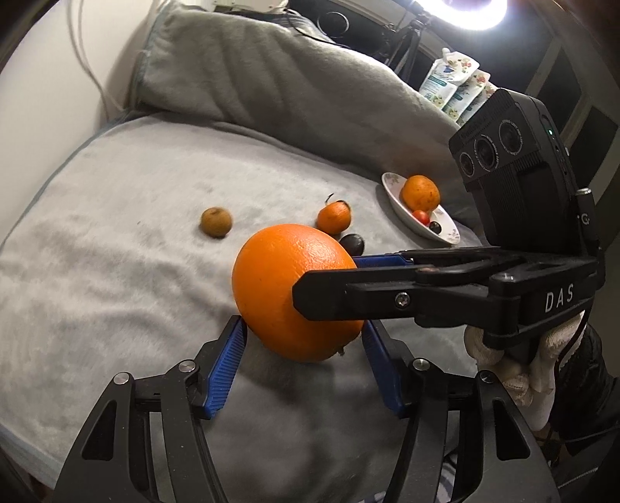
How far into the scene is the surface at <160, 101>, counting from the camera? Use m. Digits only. 0.248
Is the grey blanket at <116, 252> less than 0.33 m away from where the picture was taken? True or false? True
